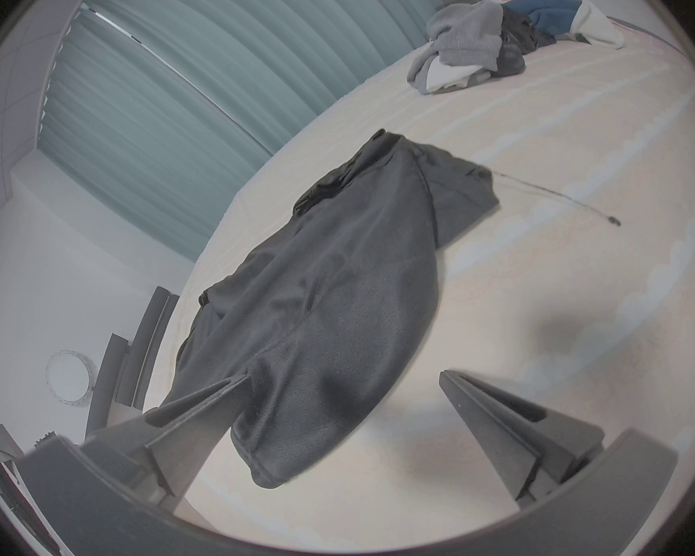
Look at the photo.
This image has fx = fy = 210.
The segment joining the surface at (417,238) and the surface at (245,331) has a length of 18.7 centimeters.
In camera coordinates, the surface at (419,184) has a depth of 15.0 centimeters.
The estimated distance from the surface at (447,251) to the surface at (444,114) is 21.0 centimeters.
